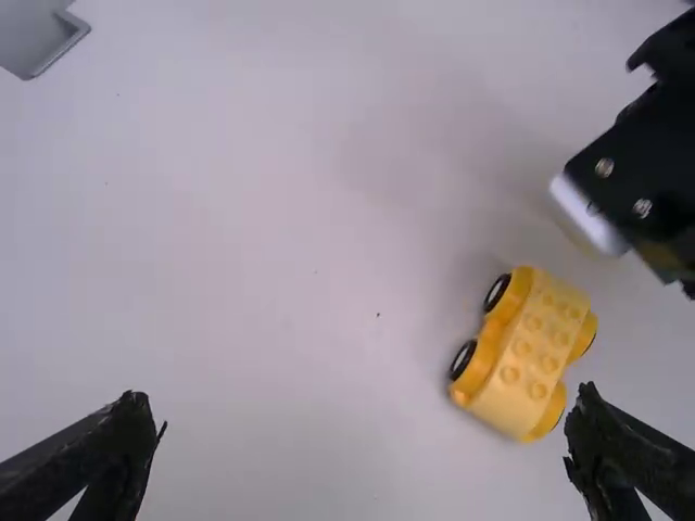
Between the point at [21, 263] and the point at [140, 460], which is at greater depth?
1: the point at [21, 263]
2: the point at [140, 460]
1

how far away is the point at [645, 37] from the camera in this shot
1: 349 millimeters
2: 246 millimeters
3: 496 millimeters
1

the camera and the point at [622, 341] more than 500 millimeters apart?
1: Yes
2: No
2

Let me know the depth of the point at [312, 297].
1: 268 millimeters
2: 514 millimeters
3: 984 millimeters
1

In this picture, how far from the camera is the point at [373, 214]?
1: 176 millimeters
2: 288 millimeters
2

